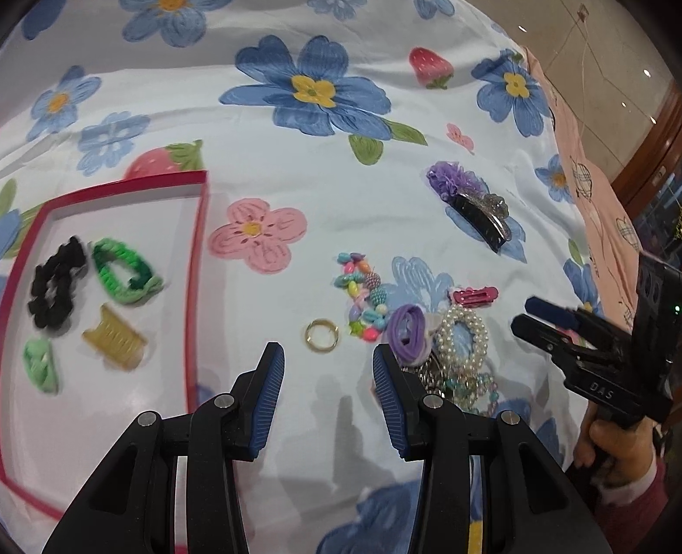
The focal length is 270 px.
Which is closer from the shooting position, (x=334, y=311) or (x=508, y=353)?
(x=334, y=311)

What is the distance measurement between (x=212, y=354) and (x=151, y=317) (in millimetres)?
55

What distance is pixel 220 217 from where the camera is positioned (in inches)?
8.49

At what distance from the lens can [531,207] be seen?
0.476m

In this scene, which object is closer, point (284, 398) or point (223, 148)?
point (284, 398)

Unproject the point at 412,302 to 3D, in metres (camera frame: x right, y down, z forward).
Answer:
(0.061, 0.021, 0.222)

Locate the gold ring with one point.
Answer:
(322,336)

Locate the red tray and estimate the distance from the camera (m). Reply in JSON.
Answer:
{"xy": [197, 239], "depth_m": 0.177}

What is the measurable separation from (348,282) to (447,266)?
113 millimetres

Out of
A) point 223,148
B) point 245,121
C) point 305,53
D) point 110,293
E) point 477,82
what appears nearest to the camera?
point 110,293

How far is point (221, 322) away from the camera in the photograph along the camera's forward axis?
0.557 feet

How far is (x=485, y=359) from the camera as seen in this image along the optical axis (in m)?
0.211

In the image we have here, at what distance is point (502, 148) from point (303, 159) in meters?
0.501

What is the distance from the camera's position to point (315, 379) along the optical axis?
16.8 centimetres

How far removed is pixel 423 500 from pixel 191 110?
40.4cm

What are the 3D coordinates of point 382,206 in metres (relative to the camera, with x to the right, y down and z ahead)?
(0.044, -0.073, 0.271)

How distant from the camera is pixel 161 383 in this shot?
0.442 ft

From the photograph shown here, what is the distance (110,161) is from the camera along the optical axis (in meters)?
0.213

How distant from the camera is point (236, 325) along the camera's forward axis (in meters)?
0.172
